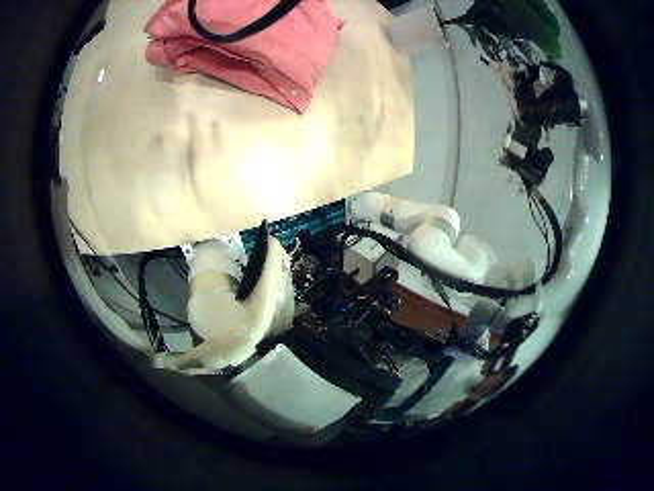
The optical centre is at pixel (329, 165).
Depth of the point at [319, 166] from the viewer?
14 in.
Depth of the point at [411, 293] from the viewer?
41 in.
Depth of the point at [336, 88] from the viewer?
14 in.
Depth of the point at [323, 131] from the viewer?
14 in.
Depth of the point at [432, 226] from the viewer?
11 in.
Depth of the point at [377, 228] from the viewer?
51 in.
